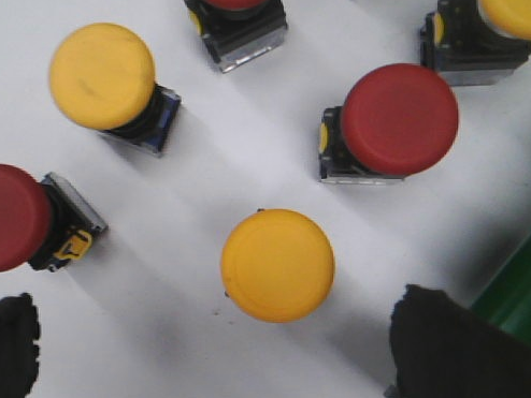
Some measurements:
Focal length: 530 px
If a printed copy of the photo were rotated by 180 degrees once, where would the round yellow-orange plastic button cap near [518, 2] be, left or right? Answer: left
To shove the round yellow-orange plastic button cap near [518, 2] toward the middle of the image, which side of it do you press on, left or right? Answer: right
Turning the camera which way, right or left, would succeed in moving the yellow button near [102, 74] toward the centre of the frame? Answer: left
